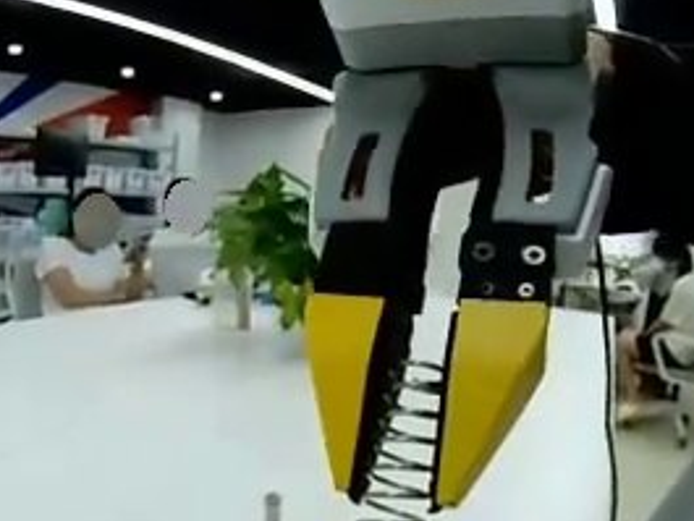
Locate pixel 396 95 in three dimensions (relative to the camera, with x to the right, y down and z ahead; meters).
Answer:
(0.015, -0.053, 0.170)

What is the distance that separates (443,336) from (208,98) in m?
6.435

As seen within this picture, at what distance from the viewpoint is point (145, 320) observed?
1.248 meters

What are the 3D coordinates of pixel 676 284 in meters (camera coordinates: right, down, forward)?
(1.904, 0.083, 2.798)

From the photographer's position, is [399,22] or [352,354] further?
[399,22]

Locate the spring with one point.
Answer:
(399, 477)

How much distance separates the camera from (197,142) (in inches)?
275.32

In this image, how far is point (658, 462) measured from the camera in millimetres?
2428

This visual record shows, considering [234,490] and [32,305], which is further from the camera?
[32,305]

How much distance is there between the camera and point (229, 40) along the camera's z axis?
5185 millimetres

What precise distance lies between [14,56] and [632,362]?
6.357 meters

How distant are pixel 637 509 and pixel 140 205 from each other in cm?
608.3

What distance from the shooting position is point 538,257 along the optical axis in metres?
0.128

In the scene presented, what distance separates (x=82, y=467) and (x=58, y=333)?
0.668m

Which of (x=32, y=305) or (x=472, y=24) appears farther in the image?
(x=32, y=305)

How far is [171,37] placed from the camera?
15.317 feet

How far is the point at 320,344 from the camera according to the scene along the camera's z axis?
13.3 centimetres

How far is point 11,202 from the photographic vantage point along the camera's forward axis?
16.178 ft
